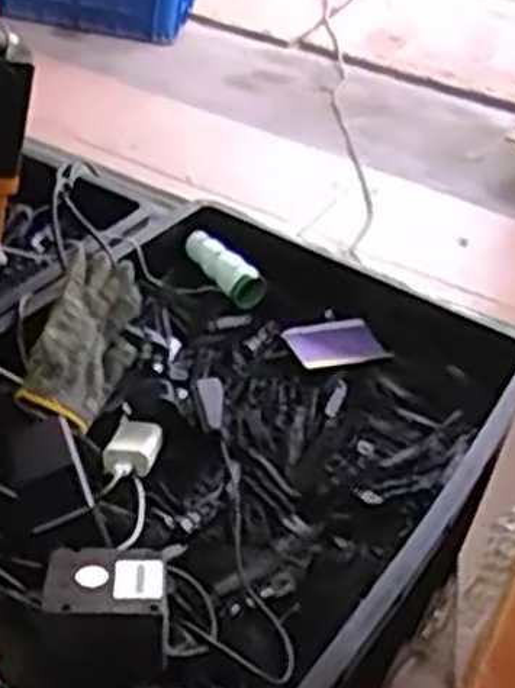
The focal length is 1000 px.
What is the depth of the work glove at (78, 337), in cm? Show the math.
Edge pixels: (124, 259), (61, 417)
Actual size ≈ 15.5 cm
Size in the image = √((124 - 61)² + (417 - 259)²) = 170 px
Depth = focal length · actual size / size in the image = 1000 · 15.5 / 170 = 91.2 cm
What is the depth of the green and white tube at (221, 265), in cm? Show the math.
Edge pixels: (190, 234), (261, 301)
Actual size ≈ 10.7 cm
Size in the image = √((261 - 190)² + (301 - 234)²) = 98 px
Depth = focal length · actual size / size in the image = 1000 · 10.7 / 98 = 109.2 cm
